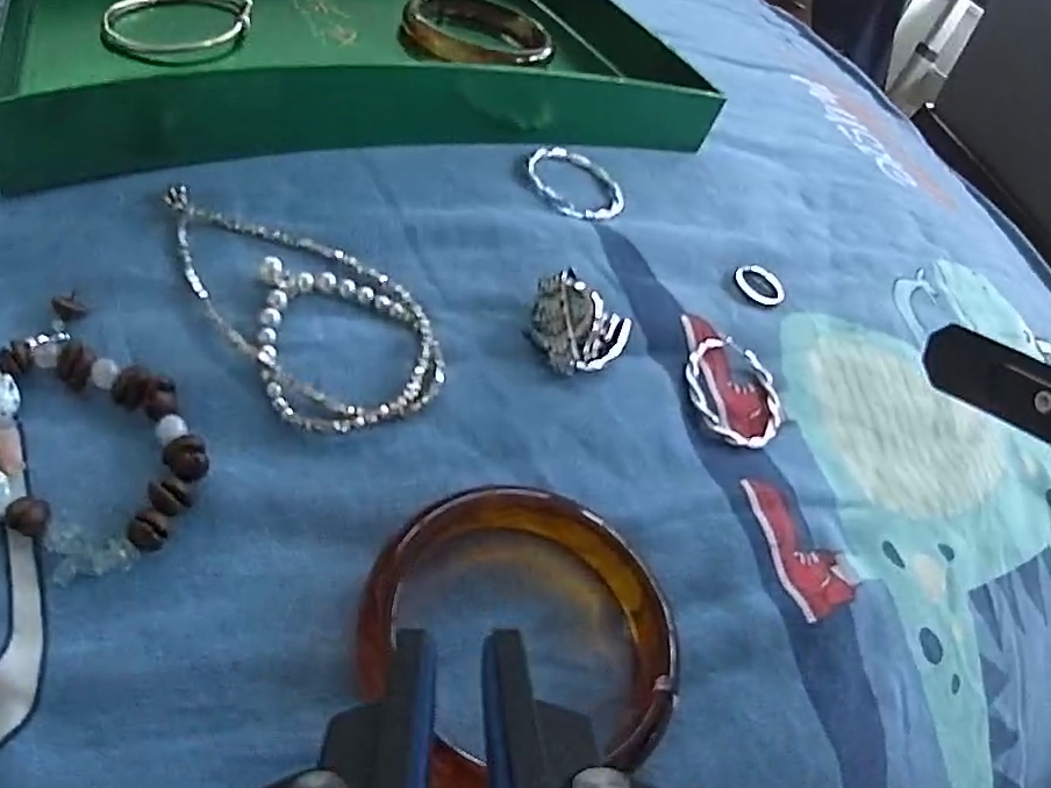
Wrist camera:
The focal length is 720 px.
the brooch width ... 2.9 cm
the green tray seen at (341, 114) to the brooch seen at (577, 334) dist ... 11.0 cm
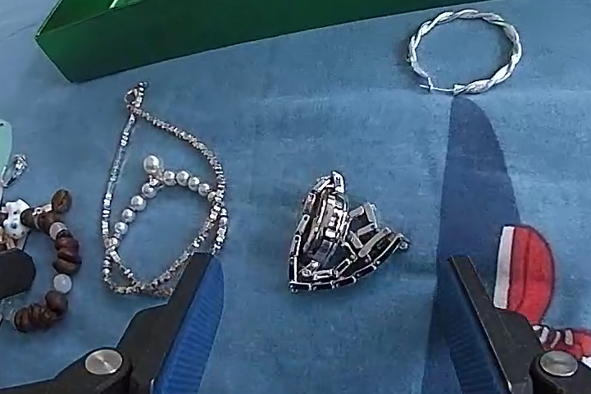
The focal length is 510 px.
the crumpled metal-link wristwatch width ... 3.3 cm
the crumpled metal-link wristwatch seen at (339, 243) to the glossy green tray seen at (368, 1) dist ... 10.0 cm
